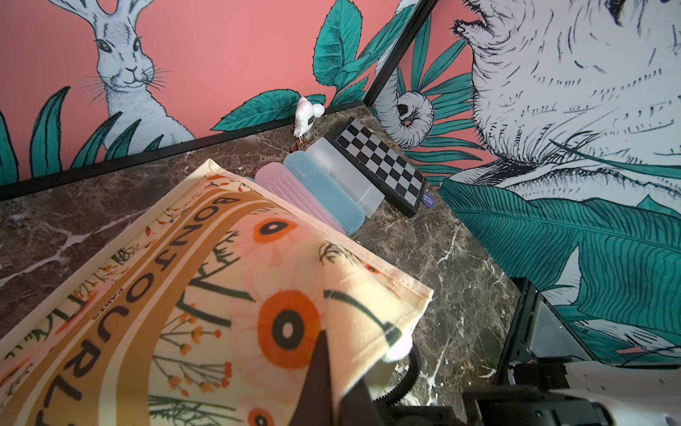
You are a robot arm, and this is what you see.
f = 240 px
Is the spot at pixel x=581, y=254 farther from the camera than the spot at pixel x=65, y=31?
Yes
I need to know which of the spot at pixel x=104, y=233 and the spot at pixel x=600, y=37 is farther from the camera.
The spot at pixel x=600, y=37
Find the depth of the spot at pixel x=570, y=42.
Around 48.9 centimeters
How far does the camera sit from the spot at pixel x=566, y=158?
Around 56.0 centimeters
